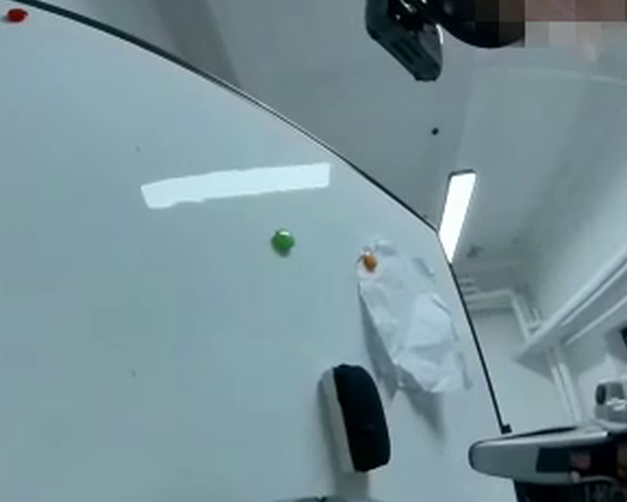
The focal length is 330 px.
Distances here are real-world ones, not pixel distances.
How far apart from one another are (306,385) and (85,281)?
0.758ft

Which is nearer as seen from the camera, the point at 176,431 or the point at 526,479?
the point at 526,479

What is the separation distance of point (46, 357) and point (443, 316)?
56.9cm

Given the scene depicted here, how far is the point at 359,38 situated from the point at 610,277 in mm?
2278

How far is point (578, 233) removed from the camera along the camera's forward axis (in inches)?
101.15

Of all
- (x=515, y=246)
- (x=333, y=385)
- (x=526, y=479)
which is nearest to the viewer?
(x=526, y=479)

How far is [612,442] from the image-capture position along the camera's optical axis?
146mm

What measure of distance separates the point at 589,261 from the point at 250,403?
3.267 metres

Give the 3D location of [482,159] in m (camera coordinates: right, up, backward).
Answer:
(1.353, 0.792, -2.573)

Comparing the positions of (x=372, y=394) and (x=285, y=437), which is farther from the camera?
(x=372, y=394)

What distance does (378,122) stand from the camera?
2436 mm

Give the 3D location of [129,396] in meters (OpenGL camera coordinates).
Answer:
(-0.137, -0.099, -0.204)

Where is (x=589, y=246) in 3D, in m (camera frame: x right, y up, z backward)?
(2.382, 0.173, -2.426)

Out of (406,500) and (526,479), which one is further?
(406,500)

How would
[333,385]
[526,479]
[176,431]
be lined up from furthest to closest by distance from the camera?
[333,385] → [176,431] → [526,479]

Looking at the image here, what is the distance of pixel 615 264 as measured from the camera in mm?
1808

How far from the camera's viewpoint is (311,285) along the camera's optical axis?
41.4 cm

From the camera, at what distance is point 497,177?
8.813 ft

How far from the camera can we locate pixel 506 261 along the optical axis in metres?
3.545

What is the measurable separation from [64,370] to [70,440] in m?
0.048

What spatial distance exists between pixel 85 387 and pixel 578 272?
3494 millimetres

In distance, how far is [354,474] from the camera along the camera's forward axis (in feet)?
0.971

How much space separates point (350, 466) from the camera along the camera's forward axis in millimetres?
270
